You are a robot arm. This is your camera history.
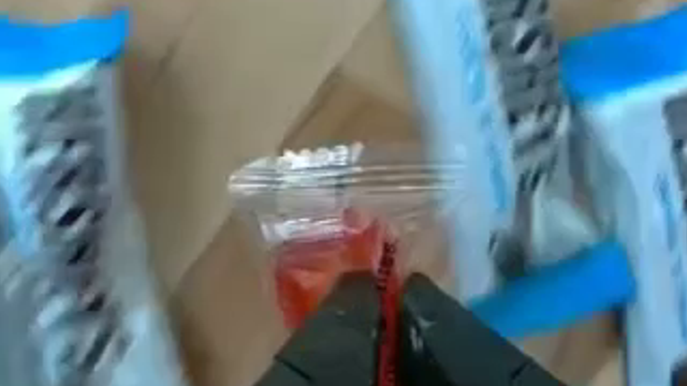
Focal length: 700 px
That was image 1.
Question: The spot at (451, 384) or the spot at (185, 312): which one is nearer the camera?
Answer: the spot at (451, 384)

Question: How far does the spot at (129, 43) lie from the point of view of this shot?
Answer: 13.1 cm

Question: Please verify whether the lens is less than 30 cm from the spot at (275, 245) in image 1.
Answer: yep

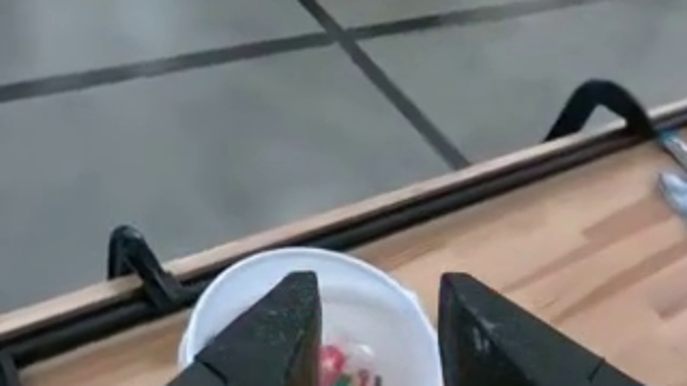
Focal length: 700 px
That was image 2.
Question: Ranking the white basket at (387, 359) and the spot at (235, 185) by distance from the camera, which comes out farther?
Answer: the spot at (235, 185)

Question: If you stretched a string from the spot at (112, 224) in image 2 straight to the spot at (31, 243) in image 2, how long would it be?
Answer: 18.9 cm

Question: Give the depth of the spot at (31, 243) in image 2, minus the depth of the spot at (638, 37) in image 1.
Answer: 142.1 cm

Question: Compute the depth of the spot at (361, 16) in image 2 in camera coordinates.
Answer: 263.9 cm

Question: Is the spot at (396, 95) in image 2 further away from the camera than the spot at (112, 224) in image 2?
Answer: yep

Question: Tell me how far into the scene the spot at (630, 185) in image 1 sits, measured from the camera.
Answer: 13.5 cm

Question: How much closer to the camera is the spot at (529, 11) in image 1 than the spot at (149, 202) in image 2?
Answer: 159.9 cm

